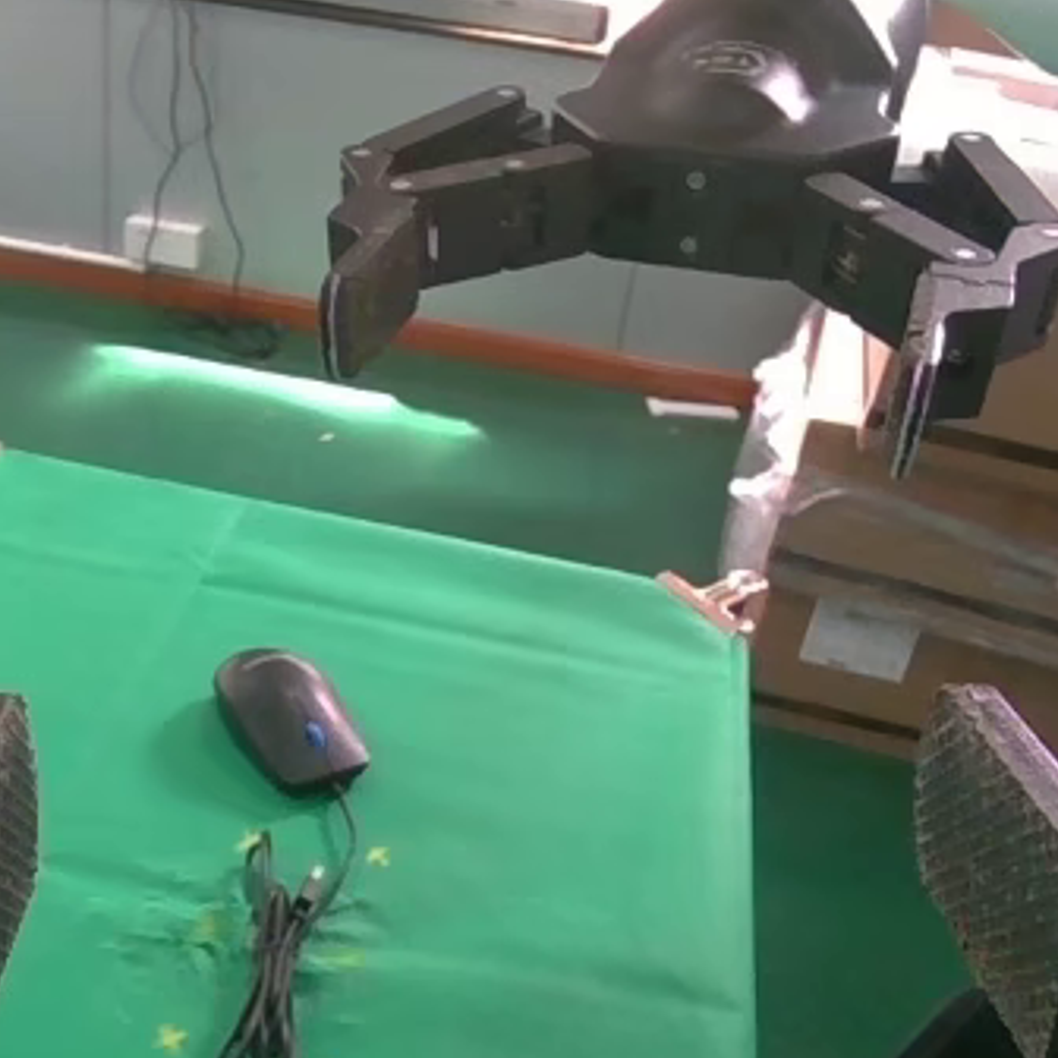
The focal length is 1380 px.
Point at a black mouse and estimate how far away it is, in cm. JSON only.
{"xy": [288, 716], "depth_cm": 72.8}
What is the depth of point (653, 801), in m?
0.736
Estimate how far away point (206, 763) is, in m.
0.730
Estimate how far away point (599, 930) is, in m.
0.653
